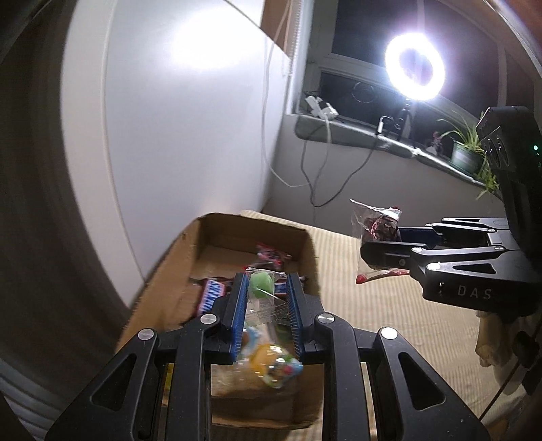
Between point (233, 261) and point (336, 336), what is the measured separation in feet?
0.830

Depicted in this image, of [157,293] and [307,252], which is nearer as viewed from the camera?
[157,293]

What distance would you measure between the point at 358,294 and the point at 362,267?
0.542 feet

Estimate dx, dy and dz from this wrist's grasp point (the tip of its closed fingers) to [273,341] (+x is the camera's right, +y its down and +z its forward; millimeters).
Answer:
(7, 77, 52)

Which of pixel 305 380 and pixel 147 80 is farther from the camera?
pixel 305 380

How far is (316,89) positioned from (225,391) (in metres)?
1.476

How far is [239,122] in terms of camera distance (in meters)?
0.340

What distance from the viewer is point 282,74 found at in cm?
47.6

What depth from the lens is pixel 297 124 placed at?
615 millimetres

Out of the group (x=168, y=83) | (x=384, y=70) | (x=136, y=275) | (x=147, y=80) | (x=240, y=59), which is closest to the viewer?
(x=147, y=80)

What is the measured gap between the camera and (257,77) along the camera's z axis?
0.339 metres

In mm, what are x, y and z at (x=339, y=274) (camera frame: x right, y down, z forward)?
(118, 79, 317)

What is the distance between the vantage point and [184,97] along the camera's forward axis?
0.593 feet

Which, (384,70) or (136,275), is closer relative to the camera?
(136,275)

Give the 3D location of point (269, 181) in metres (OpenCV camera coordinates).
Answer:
(0.011, -0.149, 0.696)

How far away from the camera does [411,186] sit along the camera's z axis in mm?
597

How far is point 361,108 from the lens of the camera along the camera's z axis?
1.132m

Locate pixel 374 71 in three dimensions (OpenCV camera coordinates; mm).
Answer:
(680, -978, 914)

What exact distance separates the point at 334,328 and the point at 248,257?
0.254 m

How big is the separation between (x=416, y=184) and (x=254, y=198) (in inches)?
22.34

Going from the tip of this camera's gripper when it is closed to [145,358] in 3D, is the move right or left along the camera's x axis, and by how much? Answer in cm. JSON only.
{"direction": "left", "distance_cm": 4.2}

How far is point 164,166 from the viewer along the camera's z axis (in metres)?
0.193

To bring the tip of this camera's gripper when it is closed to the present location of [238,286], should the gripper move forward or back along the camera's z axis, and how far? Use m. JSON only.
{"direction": "back", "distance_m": 0.024}

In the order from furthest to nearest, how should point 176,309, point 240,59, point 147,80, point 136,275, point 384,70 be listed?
point 384,70 → point 240,59 → point 176,309 → point 136,275 → point 147,80

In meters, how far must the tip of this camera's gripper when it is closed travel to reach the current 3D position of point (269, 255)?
0.147

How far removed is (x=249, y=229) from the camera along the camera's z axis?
312 mm

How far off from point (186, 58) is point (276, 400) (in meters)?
0.356
